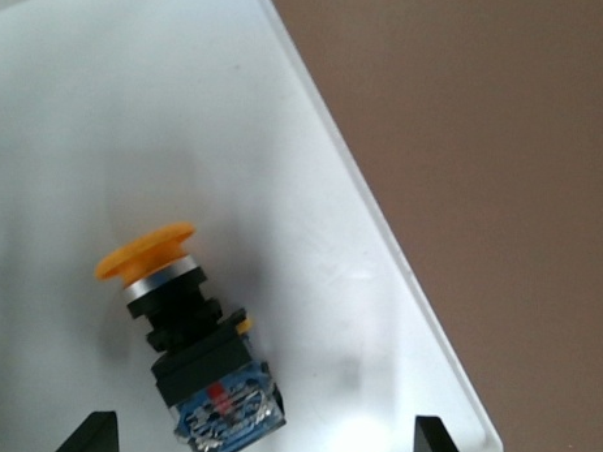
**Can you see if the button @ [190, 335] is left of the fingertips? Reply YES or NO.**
YES

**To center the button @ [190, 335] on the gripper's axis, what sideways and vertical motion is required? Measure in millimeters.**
29mm to the left; 26mm up

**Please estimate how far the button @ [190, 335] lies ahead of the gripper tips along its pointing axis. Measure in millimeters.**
16mm

